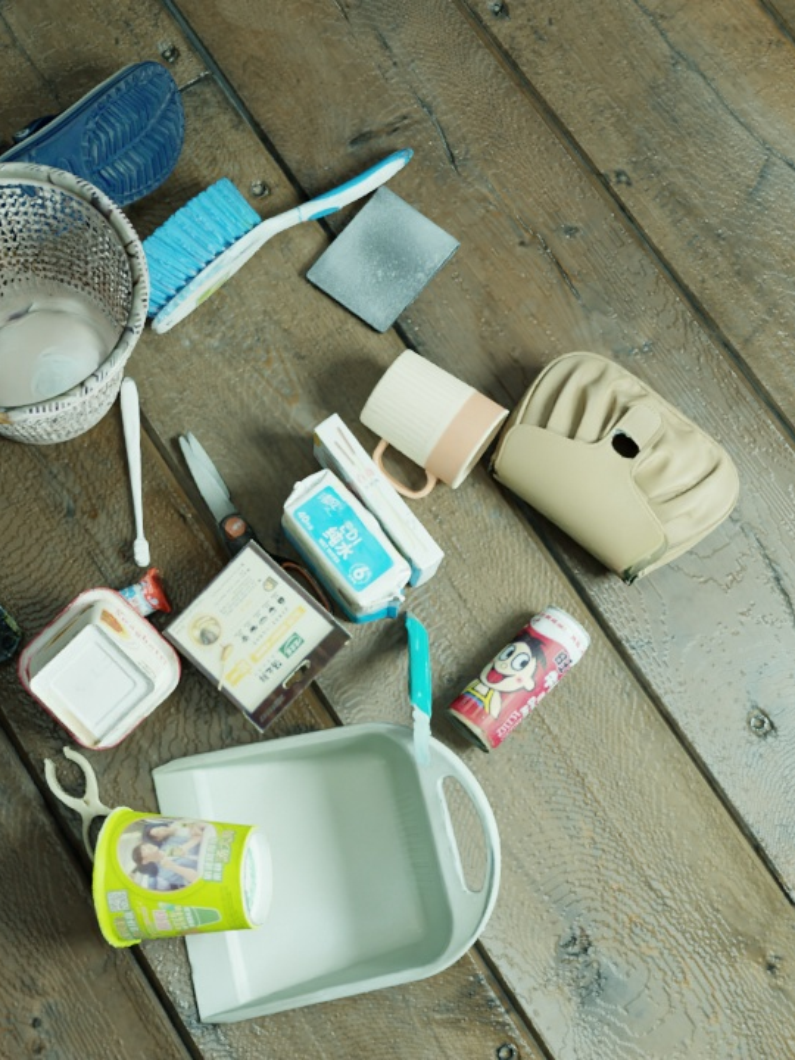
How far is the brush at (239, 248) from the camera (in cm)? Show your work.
Opposite edges: (151, 325), (411, 149)
Actual size across the view ≈ 29.7 cm
Size in pixels = sqrt((411 - 151)^2 + (325 - 149)^2) = 314 px
Focal length ≈ 1350 px
Distance = focal length * actual size / size in pixels = 1350 * 29.7 / 314 = 127.7 cm
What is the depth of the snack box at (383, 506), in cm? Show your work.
Opposite edges: (320, 423), (433, 576)
Actual size across the view ≈ 16.8 cm
Size in pixels = sqrt((433 - 320)^2 + (576 - 423)^2) = 190 px
Distance = focal length * actual size / size in pixels = 1350 * 16.8 / 190 = 119.4 cm
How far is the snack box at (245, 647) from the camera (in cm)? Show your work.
Opposite edges: (208, 583), (312, 681)
Actual size across the view ≈ 12.3 cm
Size in pixels = sqrt((312 - 208)^2 + (681 - 583)^2) = 143 px
Distance = focal length * actual size / size in pixels = 1350 * 12.3 / 143 = 116.1 cm
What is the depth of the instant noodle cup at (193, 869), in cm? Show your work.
Opposite edges: (92, 877), (272, 877)
Actual size across the view ≈ 14.5 cm
Size in pixels = 272 - 92 = 180 px
Distance = focal length * actual size / size in pixels = 1350 * 14.5 / 180 = 108.8 cm
